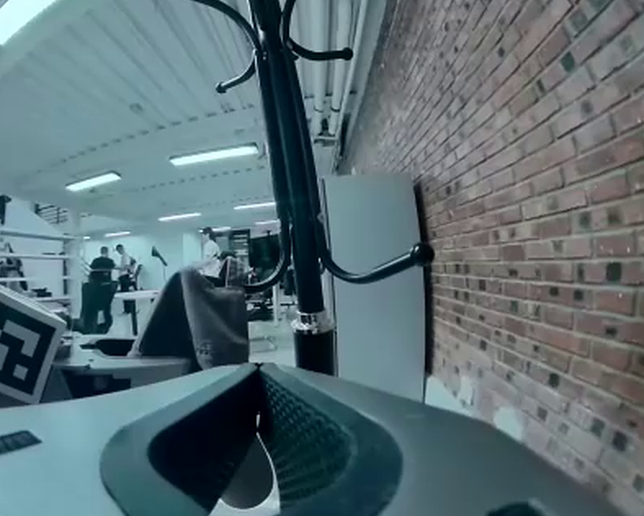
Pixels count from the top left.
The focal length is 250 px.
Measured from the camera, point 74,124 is 1.783 m away.
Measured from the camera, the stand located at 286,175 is 0.272 m away.
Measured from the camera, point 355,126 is 2.755 m away.
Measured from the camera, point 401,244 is 1.334 m away.
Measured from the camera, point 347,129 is 3.156 m away.
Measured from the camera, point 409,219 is 1.343 m away.
